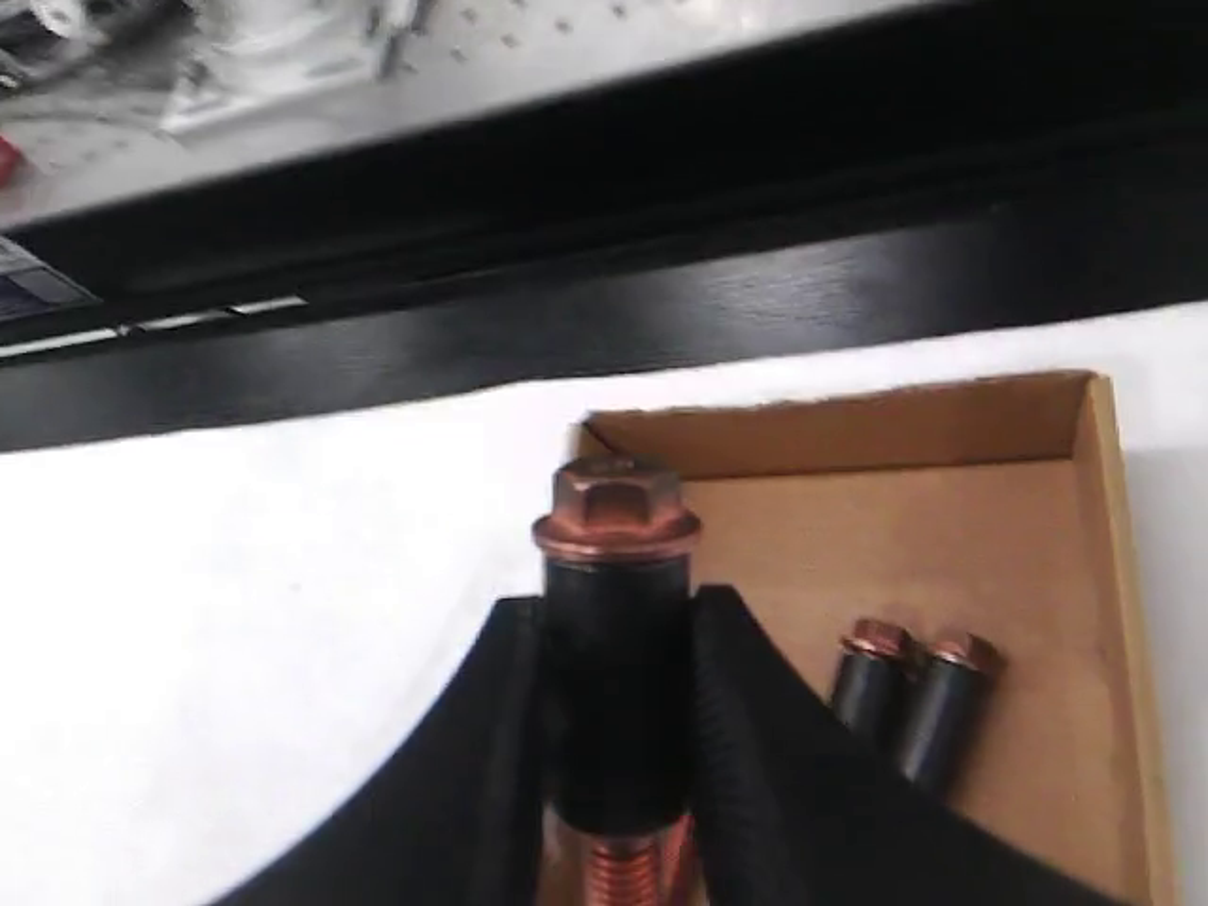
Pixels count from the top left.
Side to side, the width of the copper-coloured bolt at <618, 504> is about 0.6 in.
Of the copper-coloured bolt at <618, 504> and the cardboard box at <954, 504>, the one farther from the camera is the cardboard box.
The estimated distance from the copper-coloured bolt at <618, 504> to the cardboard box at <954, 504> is 7.9 in.
